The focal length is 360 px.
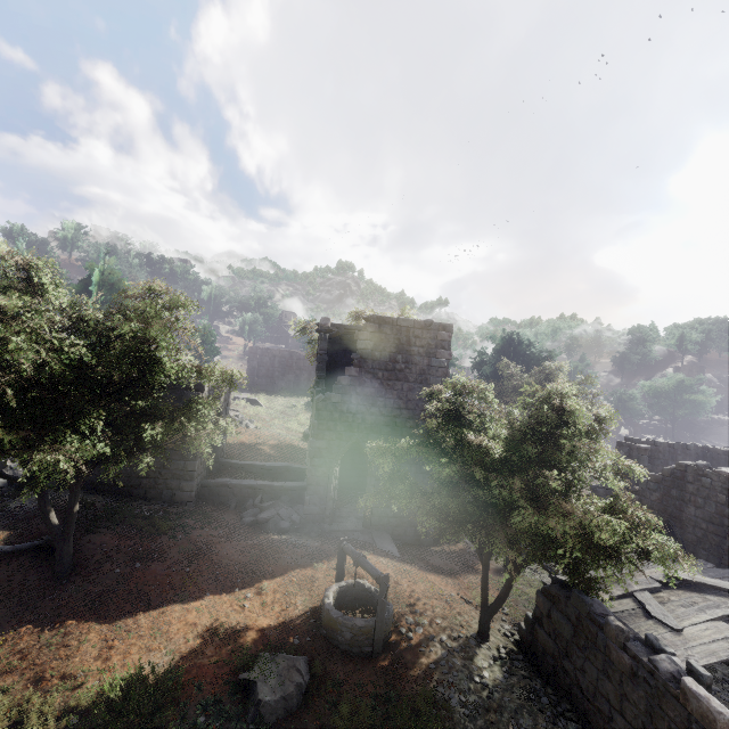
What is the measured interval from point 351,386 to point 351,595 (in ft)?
26.3

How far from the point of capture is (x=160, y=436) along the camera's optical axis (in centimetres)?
1039

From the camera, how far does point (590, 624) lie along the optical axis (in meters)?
8.31

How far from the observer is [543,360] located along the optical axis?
125ft

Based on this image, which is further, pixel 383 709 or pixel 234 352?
pixel 234 352

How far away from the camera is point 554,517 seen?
748 centimetres

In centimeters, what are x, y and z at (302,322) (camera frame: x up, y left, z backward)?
(257, 383, -2250)

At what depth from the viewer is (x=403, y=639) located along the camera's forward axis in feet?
32.7

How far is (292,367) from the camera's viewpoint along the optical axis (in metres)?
50.2

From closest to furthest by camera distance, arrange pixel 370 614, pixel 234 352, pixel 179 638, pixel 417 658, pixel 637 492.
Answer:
pixel 179 638 → pixel 417 658 → pixel 370 614 → pixel 637 492 → pixel 234 352

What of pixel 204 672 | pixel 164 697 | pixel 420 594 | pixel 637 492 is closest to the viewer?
pixel 164 697

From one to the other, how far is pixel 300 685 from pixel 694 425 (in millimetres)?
94369

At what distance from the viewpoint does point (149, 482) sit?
15109 millimetres

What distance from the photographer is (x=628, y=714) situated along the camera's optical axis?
7.19 meters

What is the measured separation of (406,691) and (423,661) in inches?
35.6

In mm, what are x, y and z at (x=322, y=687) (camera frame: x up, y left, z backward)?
(-7302, 940, -8242)

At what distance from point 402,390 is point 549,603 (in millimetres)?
9287

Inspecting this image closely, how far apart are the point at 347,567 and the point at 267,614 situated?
3268 millimetres

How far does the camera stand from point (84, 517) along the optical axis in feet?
40.9

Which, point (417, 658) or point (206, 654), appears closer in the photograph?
point (206, 654)

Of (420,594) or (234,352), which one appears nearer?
(420,594)

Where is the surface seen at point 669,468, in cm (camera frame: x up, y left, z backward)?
(-474, -1386, -1658)

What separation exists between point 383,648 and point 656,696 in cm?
588
